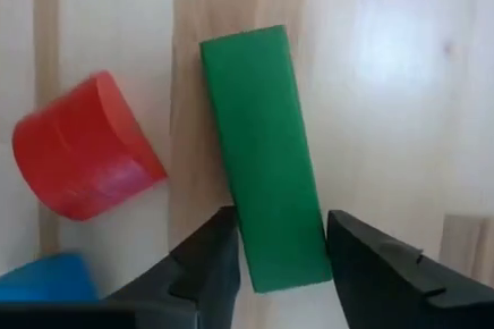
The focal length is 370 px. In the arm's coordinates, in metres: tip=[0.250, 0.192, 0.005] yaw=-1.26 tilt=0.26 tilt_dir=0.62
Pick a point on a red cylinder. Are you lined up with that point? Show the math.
Red cylinder: at (85, 144)
Spot straight below the gripper: (283, 223)
Gap right in the image: about -0.054 m
Gap up in the image: about 0.024 m
Image right, in the arm's axes = (cos(yaw), sin(yaw)) = (cos(-1.26), sin(-1.26)) = (0.306, -0.952)
Image up, in the arm's axes = (-sin(yaw), cos(yaw)) = (0.952, 0.306)
Move = gap right * image right + gap up * image up = -0.054 * (0.306, -0.952) + 0.024 * (0.952, 0.306) = (0.006, 0.059) m
New position = tip + move = (0.250, 0.192) + (0.006, 0.059) = (0.256, 0.251) m
Distance to move = sqrt(0.006^2 + 0.059^2) = 0.059 m
Lined up (within 0.02 m)? 0.059 >= 0.02, so no
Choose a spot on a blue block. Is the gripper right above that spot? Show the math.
Blue block: at (40, 278)
Spot straight below the gripper: (283, 223)
Gap right in the image: about -0.072 m
Gap up in the image: about -0.016 m
Image right, in the arm's axes = (cos(yaw), sin(yaw)) = (cos(-1.26), sin(-1.26)) = (0.306, -0.952)
Image up, in the arm's axes = (-sin(yaw), cos(yaw)) = (0.952, 0.306)
Move = gap right * image right + gap up * image up = -0.072 * (0.306, -0.952) + (-0.016) * (0.952, 0.306) = (-0.037, 0.064) m
New position = tip + move = (0.250, 0.192) + (-0.037, 0.064) = (0.213, 0.256) m
Distance to move = sqrt((-0.037)^2 + 0.064^2) = 0.074 m
Lined up (within 0.02 m)? 0.074 >= 0.02, so no
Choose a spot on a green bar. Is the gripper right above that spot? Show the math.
Green bar: at (261, 153)
Spot straight below the gripper: (283, 223)
Gap right in the image: about -0.007 m
Gap up in the image: about 0.021 m
Image right, in the arm's axes = (cos(yaw), sin(yaw)) = (cos(-1.26), sin(-1.26)) = (0.306, -0.952)
Image up, in the arm's axes = (-sin(yaw), cos(yaw)) = (0.952, 0.306)
Move = gap right * image right + gap up * image up = -0.007 * (0.306, -0.952) + 0.021 * (0.952, 0.306) = (0.018, 0.013) m
New position = tip + move = (0.250, 0.192) + (0.018, 0.013) = (0.268, 0.205) m
Distance to move = sqrt(0.018^2 + 0.013^2) = 0.022 m
Lined up (within 0.02 m)? 0.022 >= 0.02, so no
